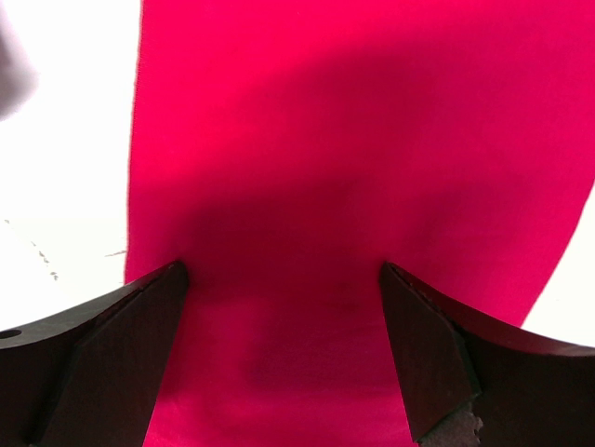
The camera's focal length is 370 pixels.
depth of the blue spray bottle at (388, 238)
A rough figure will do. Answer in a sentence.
I can't find the blue spray bottle in this picture.
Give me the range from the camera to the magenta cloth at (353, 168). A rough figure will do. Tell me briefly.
Depth: 13 cm.
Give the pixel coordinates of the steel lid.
I can't answer that: there isn't a steel lid in the photo.
